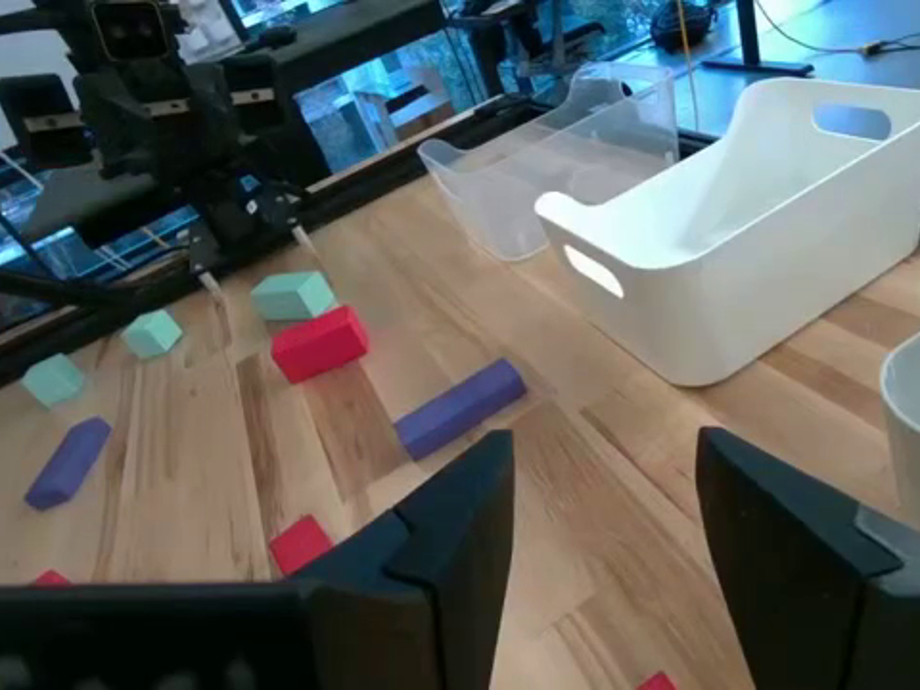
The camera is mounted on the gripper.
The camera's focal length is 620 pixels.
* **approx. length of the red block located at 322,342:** 6.3 cm
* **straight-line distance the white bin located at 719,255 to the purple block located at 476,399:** 15.8 cm
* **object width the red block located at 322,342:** 3.7 cm
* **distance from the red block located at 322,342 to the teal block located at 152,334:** 22.9 cm
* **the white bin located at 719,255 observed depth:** 27.2 cm
